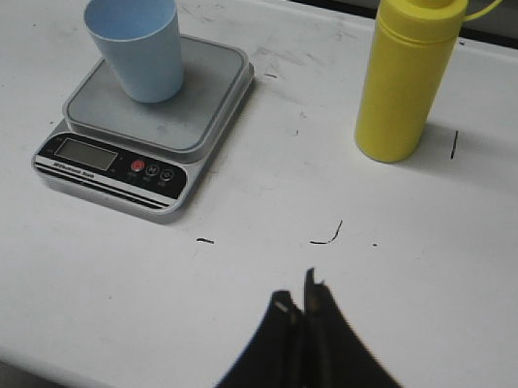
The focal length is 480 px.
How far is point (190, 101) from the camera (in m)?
0.46
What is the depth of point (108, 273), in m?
0.40
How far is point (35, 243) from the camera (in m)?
0.41
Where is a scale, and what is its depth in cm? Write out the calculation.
Location: (136, 158)
Edge pixels: (82, 83), (212, 155)
Apparent size = sqrt((212 - 82)^2 + (155 - 83)^2) = 149 px
Real size: about 14.8 cm
Distance from the camera = focal length * real size / apparent size = 480 * 14.8 / 149 = 47.7 cm
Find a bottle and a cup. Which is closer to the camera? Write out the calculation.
Bottle: at (422, 8), depth: about 33.5 cm
Cup: at (132, 17), depth: about 42.9 cm
Compare the depths: 33.5 < 42.9
Closer to the camera: bottle
